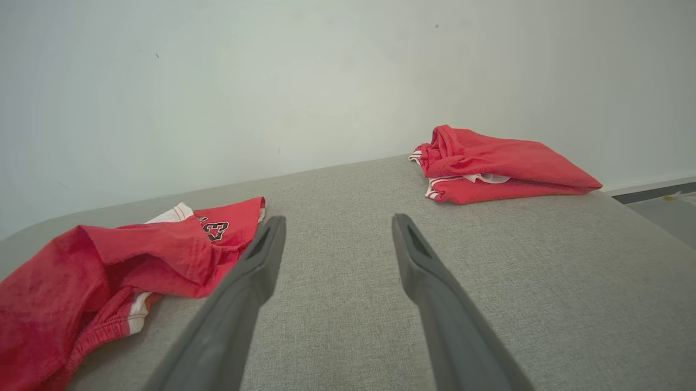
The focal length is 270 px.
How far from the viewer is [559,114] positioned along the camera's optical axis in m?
0.629

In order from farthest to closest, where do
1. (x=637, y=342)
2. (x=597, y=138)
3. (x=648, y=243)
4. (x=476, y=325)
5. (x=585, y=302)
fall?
(x=597, y=138), (x=648, y=243), (x=585, y=302), (x=637, y=342), (x=476, y=325)

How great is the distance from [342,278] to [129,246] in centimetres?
18.9

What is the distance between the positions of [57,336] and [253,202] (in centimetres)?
21.6

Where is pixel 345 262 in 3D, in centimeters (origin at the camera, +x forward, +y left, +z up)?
(27.1, 0.3, -6.9)

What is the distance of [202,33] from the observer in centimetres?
50.8

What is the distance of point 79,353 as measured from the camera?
7.74 inches

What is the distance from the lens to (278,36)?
1.706 feet

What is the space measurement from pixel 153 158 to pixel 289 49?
41.2 centimetres

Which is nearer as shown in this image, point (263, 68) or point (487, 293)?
point (487, 293)

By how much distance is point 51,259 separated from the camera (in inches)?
8.53

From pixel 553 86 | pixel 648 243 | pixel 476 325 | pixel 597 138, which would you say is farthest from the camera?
pixel 597 138

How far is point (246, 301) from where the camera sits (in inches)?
2.94

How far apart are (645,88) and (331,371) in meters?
0.924

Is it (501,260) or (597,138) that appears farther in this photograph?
(597,138)

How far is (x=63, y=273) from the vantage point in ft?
0.696

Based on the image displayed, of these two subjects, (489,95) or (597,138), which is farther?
(597,138)

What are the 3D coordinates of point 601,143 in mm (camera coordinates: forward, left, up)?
(673, -658, 133)

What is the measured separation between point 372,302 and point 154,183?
0.674 m

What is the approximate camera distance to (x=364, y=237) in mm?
298

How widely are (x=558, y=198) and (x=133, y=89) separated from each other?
78.1 cm

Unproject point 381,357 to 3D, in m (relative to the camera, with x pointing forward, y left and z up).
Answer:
(0.195, -0.024, -0.120)

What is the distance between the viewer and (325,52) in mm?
539
